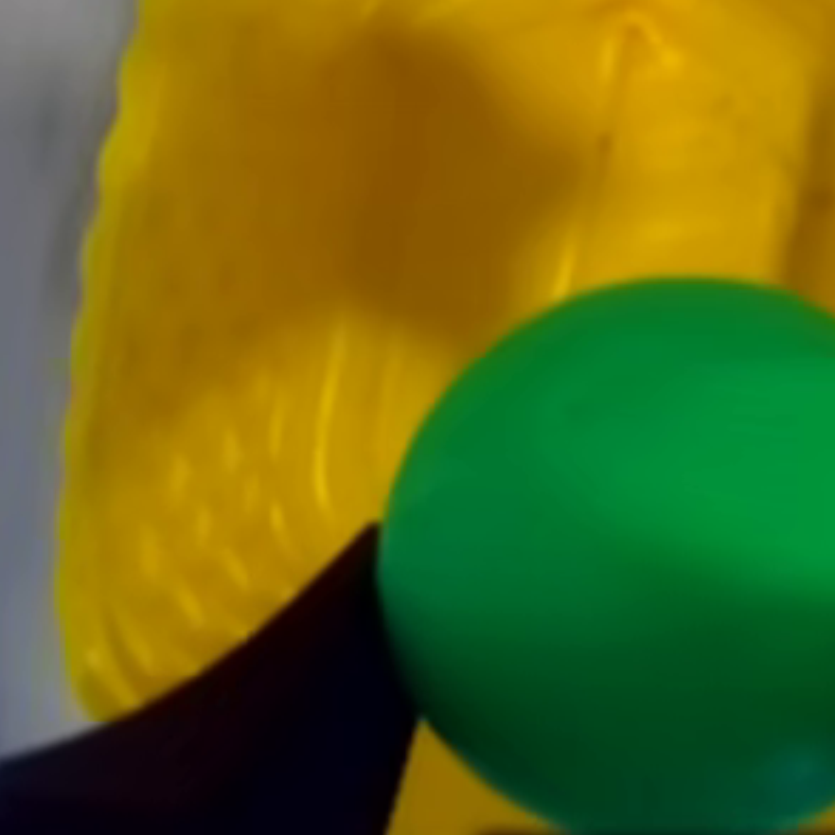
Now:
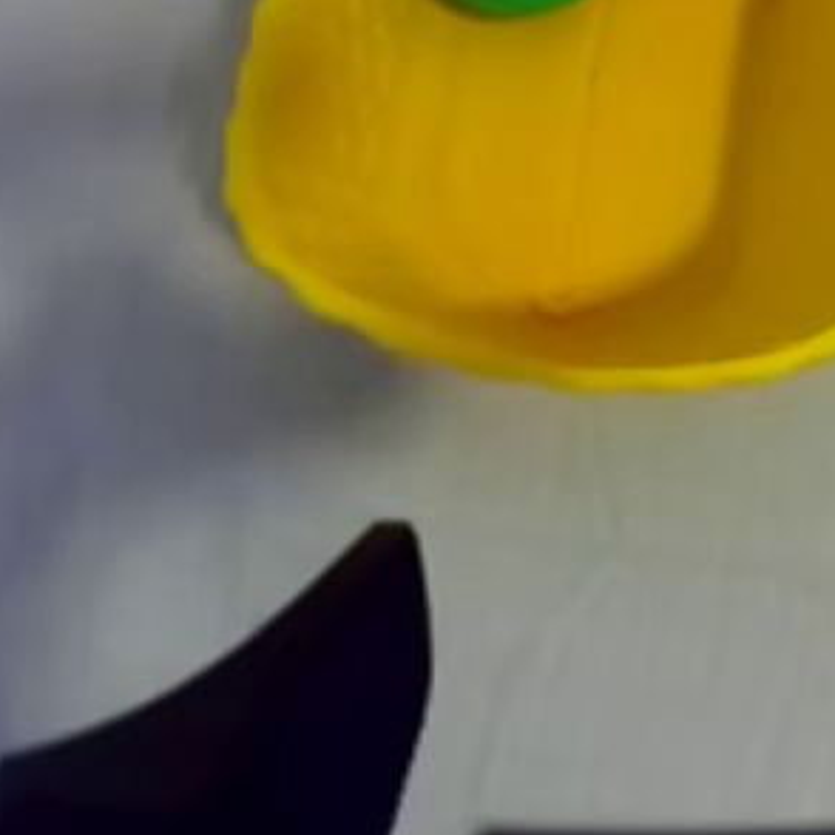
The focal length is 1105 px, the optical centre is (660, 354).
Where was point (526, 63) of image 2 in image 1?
[482, 303]
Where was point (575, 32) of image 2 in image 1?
[548, 258]
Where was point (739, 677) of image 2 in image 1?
out of view
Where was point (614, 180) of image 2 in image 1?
hidden
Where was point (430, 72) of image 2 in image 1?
[352, 318]
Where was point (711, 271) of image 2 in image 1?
hidden
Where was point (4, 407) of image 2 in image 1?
out of view
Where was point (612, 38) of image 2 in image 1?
[599, 266]
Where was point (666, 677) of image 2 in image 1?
out of view
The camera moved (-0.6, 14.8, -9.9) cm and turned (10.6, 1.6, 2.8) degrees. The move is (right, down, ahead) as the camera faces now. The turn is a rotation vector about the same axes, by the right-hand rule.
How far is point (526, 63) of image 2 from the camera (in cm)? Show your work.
Match in image 1: (482, 303)
Lens distortion: too large to triangulate
Depth ≈ 38.6 cm
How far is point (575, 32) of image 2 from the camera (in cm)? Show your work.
Match in image 1: (548, 258)
Lens distortion: too large to triangulate
Depth ≈ 38.9 cm
